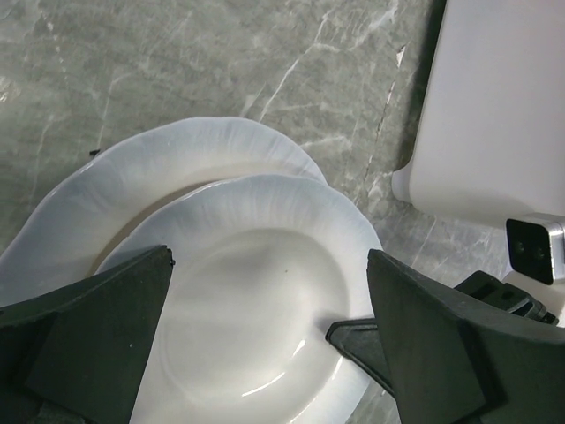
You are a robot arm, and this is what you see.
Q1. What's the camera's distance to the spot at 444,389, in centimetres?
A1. It's 7.7 centimetres away.

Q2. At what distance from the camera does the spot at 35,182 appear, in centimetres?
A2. Maybe 15.4 centimetres.

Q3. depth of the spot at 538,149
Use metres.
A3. That's 0.254 metres.

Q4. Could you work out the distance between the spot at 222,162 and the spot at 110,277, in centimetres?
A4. Approximately 8.3 centimetres.

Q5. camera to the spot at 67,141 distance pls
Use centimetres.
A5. It's about 16.0 centimetres away.

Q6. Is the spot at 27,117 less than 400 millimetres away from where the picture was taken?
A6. yes

